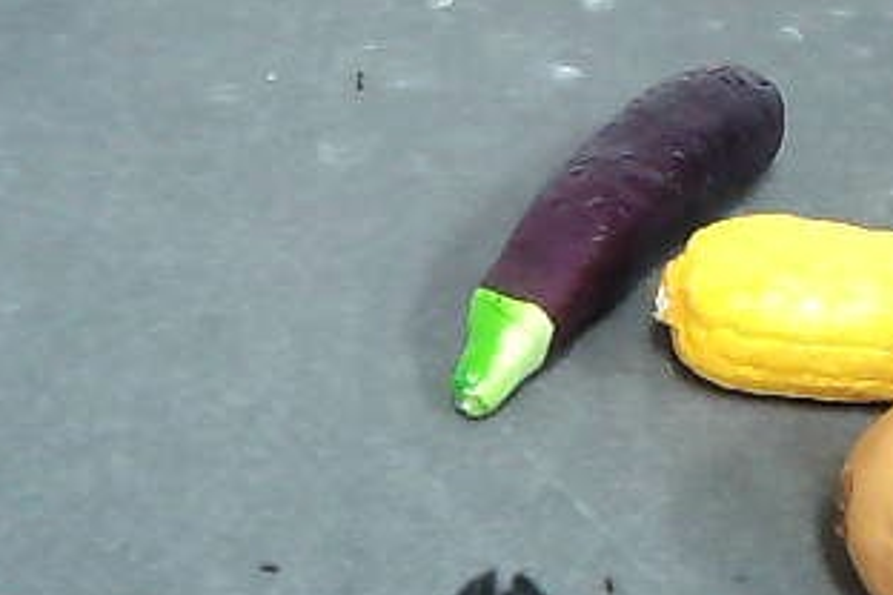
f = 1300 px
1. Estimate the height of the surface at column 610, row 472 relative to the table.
around 0 mm
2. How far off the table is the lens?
around 202 mm
